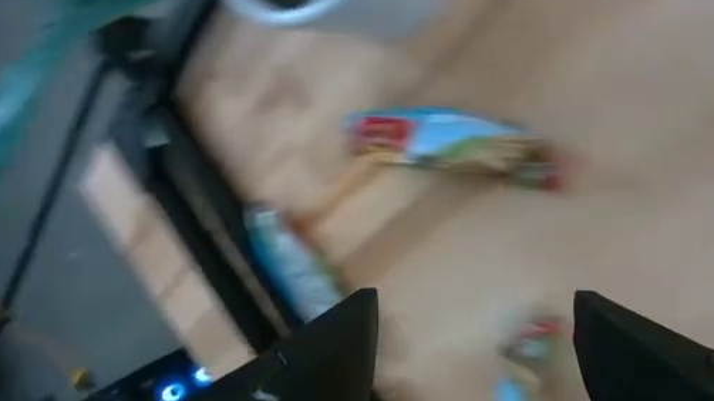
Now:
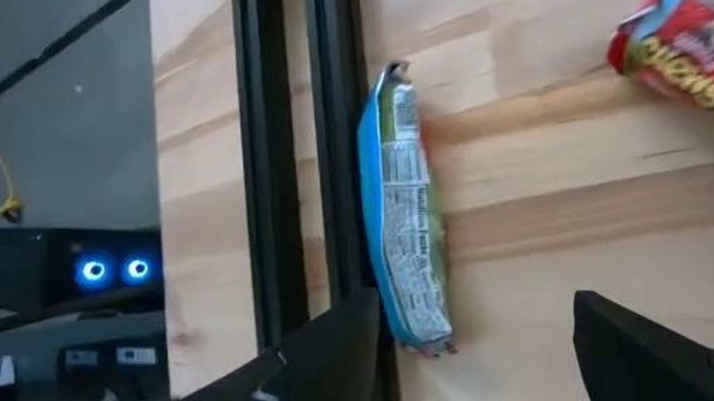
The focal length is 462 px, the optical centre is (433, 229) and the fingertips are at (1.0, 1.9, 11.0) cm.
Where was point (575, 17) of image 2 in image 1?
[329, 131]
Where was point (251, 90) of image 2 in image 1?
[191, 245]
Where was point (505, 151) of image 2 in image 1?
[339, 220]
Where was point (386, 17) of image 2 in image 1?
[237, 170]
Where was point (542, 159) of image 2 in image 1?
[358, 217]
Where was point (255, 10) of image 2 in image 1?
[166, 196]
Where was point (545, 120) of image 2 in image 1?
[347, 195]
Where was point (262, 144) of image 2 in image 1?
[216, 274]
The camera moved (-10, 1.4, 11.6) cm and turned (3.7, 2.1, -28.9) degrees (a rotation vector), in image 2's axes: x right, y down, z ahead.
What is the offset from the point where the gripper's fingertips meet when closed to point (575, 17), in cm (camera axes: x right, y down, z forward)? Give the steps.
Same point in image 1: (329, 131)
Lens distortion: small
Without the rotation = (329, 131) rotated by (-3.7, -2.1, 28.9) degrees = (366, 118)
Parallax in x = 366 − 575 = -209 px
Pixels from centre = 366 − 433 = -67 px
Depth = (focal length × move right − pixels from centre × move ahead) / parallax = (462 × (-10) − (-67) × 11.6) / (-209) = (-4620 − (-777.2)) / (-209) = -3842.8 / (-209) = 18.4 cm
Right of the camera = (x − centre x) × depth / focal length = (575 − 433) × 18.4 / 462 = 5.7 cm
Down from the camera = (y − centre y) × depth / focal length = (17 − 229) × 18.4 / 462 = -8.4 cm
Offset = (right, down, depth) − fingertips = (5.7, -8.4, 18.4) − (1.0, 1.9, 11.0) = (4.7, -10.3, 7.4) cm
Would closing now pinch that exact spot? no
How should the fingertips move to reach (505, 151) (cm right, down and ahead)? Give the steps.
Same point in image 1: (339, 220)
Lens distortion: small
Without the rotation = (339, 220) rotated by (-3.7, -2.1, 28.9) degrees = (331, 200)
Parallax in x = 331 − 505 = -174 px
Pixels from centre = 331 − 433 = -102 px
Depth = (focal length × move right − pixels from centre × move ahead) / parallax = (462 × (-10) − (-102) × 11.6) / (-174) = (-4620 − (-1183.2)) / (-174) = -3436.8 / (-174) = 19.8 cm
Right of the camera = (x − centre x) × depth / focal length = (505 − 433) × 19.8 / 462 = 3.1 cm
Down from the camera = (y − centre y) × depth / focal length = (151 − 229) × 19.8 / 462 = -3.3 cm
Offset = (right, down, depth) − fingertips = (3.1, -3.3, 19.8) − (1.0, 1.9, 11.0) = (2.1, -5.2, 8.8) cm
Would closing now pinch that exact spot? no
